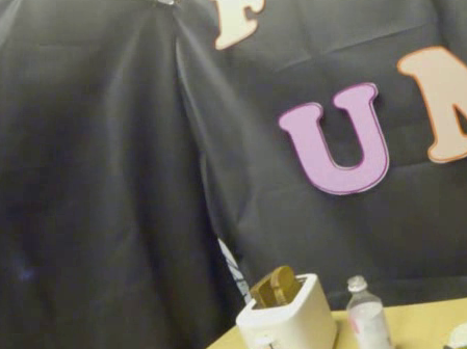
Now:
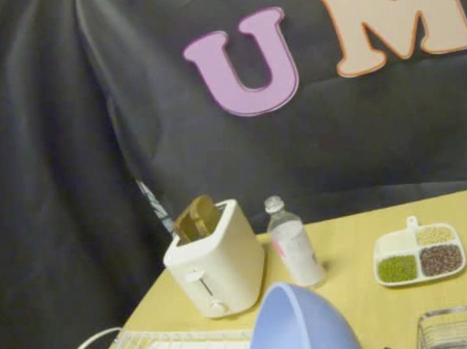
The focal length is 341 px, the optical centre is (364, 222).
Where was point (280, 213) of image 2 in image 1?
[362, 293]
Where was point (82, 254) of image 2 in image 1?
[148, 298]
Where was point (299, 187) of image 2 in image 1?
[380, 271]
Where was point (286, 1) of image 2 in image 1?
[380, 77]
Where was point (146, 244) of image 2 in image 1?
[218, 301]
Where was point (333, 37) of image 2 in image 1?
[424, 119]
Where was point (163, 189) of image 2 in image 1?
[244, 254]
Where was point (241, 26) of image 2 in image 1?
[336, 100]
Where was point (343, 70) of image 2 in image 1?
[434, 154]
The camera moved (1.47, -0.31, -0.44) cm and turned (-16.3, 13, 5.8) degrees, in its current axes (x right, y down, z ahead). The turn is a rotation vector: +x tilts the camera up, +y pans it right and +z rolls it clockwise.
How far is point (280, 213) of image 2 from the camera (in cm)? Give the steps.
Match in image 1: (362, 293)
Lens distortion: too large to triangulate
Depth ≈ 54.9 cm
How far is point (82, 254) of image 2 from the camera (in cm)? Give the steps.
Match in image 1: (148, 298)
Lens distortion: too large to triangulate
Depth ≈ 64.5 cm
